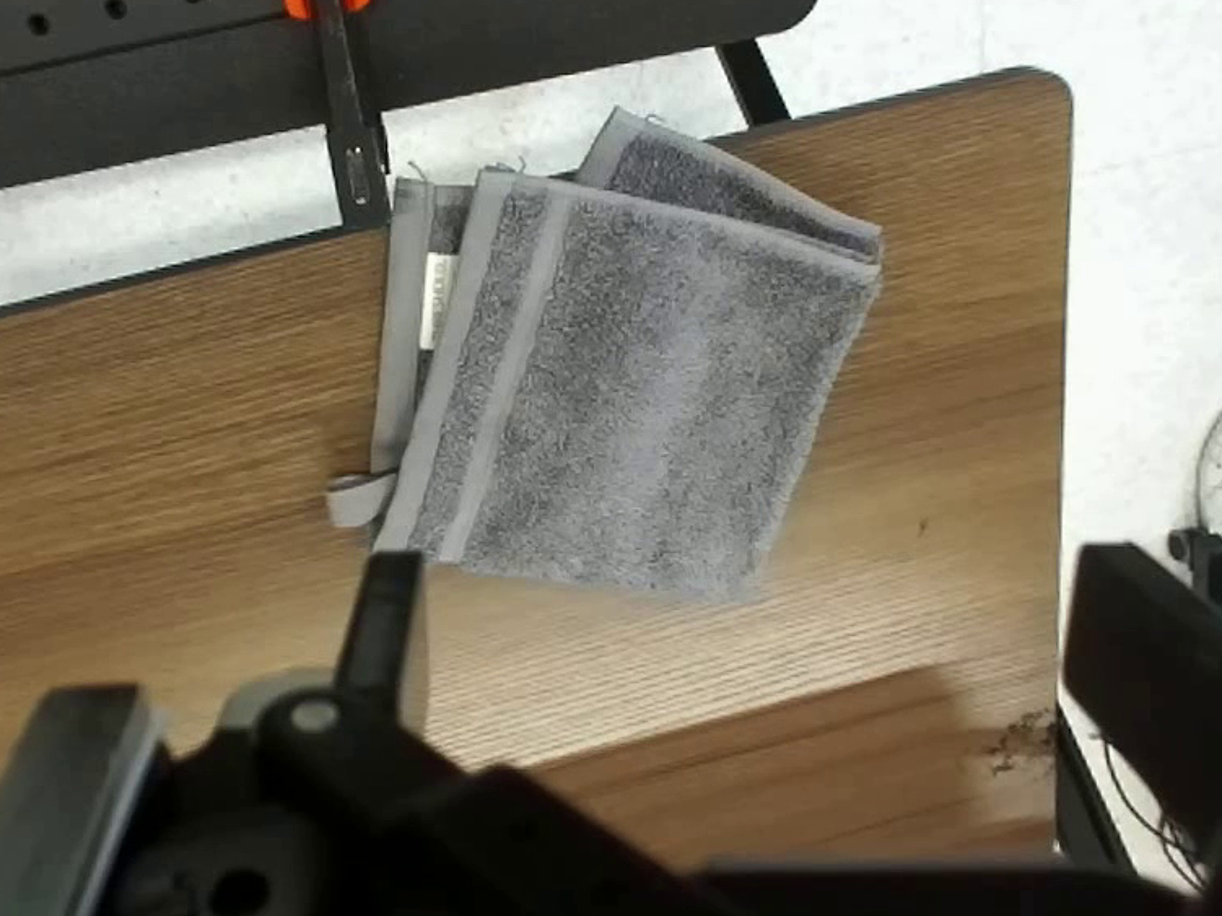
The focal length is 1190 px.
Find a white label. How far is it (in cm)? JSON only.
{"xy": [440, 270], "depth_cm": 45.4}
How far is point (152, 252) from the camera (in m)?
1.110
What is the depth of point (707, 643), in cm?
56.1
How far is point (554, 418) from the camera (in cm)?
46.1
